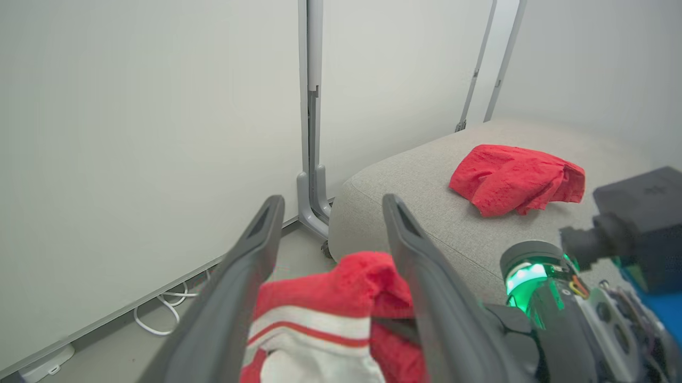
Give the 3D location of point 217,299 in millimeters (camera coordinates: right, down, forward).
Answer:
(-30, 28, 62)

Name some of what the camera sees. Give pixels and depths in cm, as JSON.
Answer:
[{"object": "plain red garment", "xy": [514, 178], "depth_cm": 43.1}]

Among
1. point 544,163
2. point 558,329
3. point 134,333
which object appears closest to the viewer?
point 558,329

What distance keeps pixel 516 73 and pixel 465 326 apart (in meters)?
1.52

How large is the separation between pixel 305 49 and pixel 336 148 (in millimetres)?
336

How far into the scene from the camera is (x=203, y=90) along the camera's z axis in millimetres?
535

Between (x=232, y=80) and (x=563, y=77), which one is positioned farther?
(x=563, y=77)

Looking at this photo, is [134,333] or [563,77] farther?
[563,77]

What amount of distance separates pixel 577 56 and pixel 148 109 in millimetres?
1473

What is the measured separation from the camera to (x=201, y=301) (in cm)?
6.3

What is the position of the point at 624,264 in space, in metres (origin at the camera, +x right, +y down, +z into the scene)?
(0.100, 0.029, 0.086)

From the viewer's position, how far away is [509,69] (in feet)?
4.04

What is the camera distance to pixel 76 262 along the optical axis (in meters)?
0.48

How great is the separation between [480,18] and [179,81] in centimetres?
128.4

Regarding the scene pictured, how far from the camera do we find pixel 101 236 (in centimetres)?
49.9

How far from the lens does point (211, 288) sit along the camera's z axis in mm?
66

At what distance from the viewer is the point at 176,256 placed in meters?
0.63

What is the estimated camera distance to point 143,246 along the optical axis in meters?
0.57
